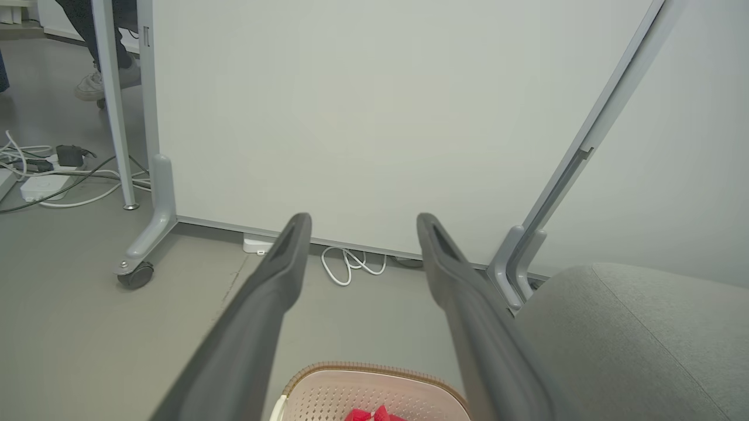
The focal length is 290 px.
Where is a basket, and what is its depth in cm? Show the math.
Pixel: (334, 387)
Edges: (283, 391), (456, 391)
Apparent span = 456 - 283 = 173 px
Actual span: about 26.0 cm
Depth = focal length * actual span / apparent span = 290 * 26.0 / 173 = 43.6 cm
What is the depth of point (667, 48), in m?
0.596
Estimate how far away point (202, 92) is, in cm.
59.0
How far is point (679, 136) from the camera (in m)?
0.698
